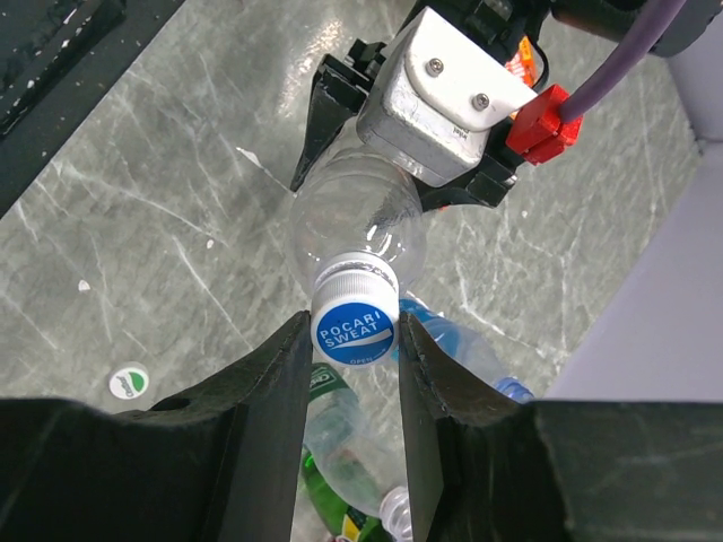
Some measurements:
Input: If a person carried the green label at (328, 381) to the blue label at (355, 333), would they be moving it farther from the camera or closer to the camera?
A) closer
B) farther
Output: A
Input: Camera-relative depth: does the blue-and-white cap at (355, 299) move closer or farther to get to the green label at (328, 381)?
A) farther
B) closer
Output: A
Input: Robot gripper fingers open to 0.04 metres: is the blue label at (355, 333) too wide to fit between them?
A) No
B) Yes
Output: A
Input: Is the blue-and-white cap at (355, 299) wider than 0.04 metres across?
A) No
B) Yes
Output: A
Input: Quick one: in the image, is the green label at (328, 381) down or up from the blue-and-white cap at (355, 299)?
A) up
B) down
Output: B
